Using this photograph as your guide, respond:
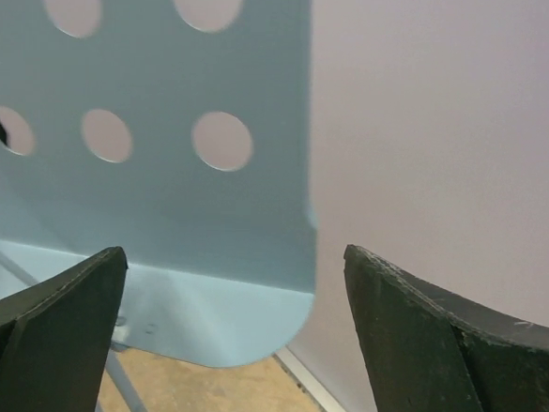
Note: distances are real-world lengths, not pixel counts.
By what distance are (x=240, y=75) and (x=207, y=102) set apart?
1.5cm

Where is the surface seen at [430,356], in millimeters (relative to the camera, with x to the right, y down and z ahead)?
(32, 31, 88)

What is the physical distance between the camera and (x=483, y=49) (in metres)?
0.281

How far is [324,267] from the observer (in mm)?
507

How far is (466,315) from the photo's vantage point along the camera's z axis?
0.285 ft

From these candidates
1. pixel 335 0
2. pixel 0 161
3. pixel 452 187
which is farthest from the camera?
pixel 335 0

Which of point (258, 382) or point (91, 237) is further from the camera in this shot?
point (258, 382)

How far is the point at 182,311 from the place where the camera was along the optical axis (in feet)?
0.546

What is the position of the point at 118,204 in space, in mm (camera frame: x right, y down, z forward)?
(-66, -1, 166)

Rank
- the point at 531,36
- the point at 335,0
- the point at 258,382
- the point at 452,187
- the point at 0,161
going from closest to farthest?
1. the point at 0,161
2. the point at 531,36
3. the point at 452,187
4. the point at 335,0
5. the point at 258,382

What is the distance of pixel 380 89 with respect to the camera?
14.06 inches

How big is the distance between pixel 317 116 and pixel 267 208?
0.299 metres

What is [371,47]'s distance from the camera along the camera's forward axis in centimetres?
35.0

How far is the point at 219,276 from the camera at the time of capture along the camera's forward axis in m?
0.173

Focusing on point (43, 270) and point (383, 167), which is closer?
point (43, 270)

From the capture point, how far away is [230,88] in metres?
0.130

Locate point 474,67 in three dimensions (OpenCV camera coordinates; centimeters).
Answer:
(13.5, -9.5, 28.9)

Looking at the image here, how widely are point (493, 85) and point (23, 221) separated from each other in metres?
0.295

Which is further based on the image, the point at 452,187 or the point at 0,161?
the point at 452,187

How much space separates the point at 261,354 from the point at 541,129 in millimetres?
230

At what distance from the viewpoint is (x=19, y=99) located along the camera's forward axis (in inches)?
5.86

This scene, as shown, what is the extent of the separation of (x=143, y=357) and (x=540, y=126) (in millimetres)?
581

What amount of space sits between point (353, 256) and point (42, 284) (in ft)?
0.318
